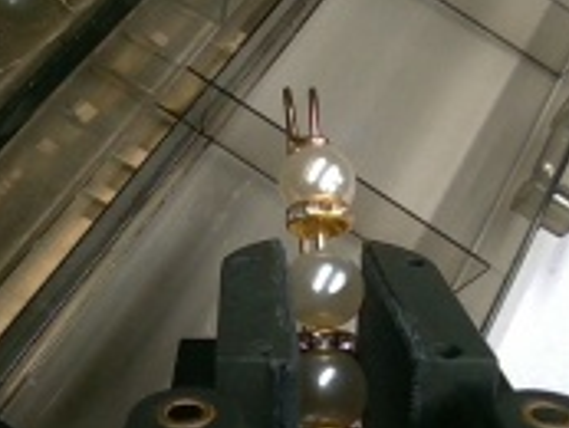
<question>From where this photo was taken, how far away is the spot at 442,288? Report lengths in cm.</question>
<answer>9.0</answer>
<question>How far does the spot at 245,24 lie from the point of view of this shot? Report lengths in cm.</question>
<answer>17.1</answer>
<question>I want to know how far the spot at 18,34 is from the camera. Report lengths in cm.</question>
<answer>7.0</answer>
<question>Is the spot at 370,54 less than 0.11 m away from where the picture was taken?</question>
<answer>No</answer>
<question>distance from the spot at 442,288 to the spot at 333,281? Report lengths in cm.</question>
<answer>1.5</answer>
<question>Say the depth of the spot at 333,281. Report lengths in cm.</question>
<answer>9.7</answer>
